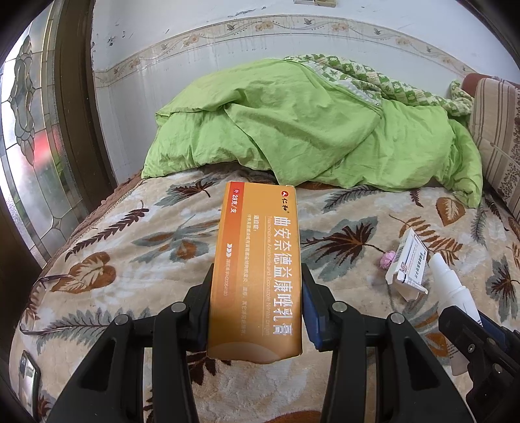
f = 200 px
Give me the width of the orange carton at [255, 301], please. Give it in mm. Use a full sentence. The true width of the orange carton at [255, 301] is 44mm.
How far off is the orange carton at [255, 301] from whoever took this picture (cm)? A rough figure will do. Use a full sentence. Looking through the camera, the orange carton at [255, 301] is about 9cm away.
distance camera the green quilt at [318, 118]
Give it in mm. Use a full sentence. The distance between the lens and the green quilt at [318, 118] is 388mm.
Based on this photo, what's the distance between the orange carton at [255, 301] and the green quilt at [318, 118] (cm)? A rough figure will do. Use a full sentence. The distance separating the orange carton at [255, 301] and the green quilt at [318, 118] is roughly 42cm.
